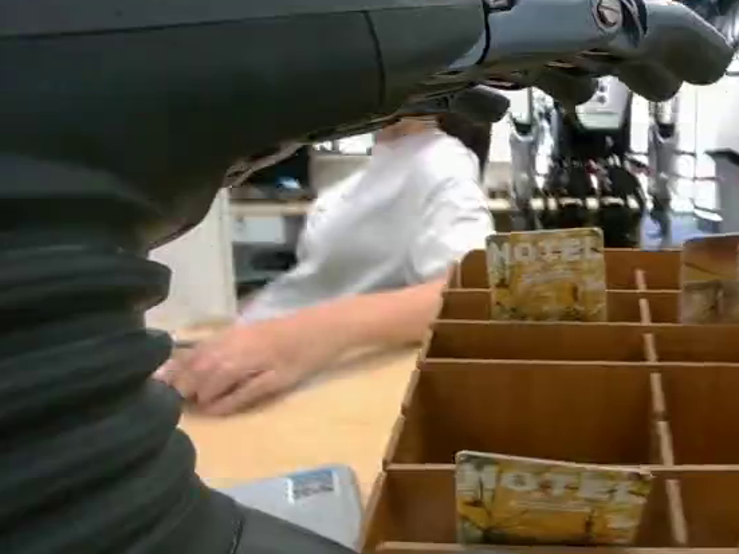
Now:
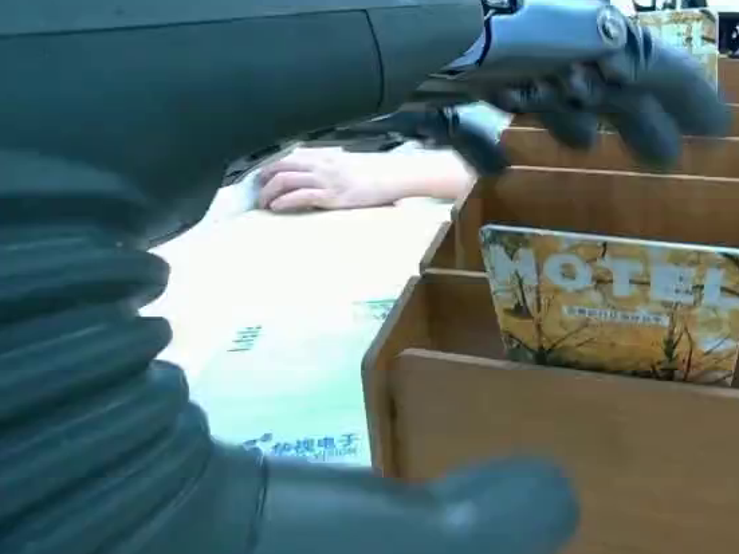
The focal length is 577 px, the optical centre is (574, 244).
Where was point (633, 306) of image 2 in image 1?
[564, 501]
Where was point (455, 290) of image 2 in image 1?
[411, 480]
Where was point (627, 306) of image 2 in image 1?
[559, 501]
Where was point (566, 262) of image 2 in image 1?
[519, 474]
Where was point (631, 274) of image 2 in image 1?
[566, 483]
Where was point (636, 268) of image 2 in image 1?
[570, 480]
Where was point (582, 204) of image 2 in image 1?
[507, 388]
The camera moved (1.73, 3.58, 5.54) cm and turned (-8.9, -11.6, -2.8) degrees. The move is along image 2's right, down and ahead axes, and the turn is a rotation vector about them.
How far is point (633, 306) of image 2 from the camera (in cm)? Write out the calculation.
Match in image 1: (564, 501)
Lens distortion: small
Corrected for the turn = (564, 501) rotated by (8.9, 11.6, 2.8) degrees = (670, 405)
Parallax in y = 405 - 306 = 99 px
Pixels from centre = 405 - 244 = 161 px
Depth = (focal length * move down - pixels from centre * move ahead) / parallax = (577 * 3.58 - 161 * 5.54) / 99 = (2065.66 - 891.94) / 99 = 1173.72 / 99 = 11.9 cm
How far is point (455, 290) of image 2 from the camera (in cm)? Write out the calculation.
Match in image 1: (411, 480)
Lens distortion: small
Corrected for the turn = (411, 480) rotated by (8.9, 11.6, 2.8) degrees = (528, 370)
Parallax in y = 370 - 290 = 80 px
Pixels from centre = 370 - 244 = 126 px
Depth = (focal length * move down - pixels from centre * move ahead) / parallax = (577 * 3.58 - 126 * 5.54) / 80 = (2065.66 - 698.04) / 80 = 1367.62 / 80 = 17.1 cm
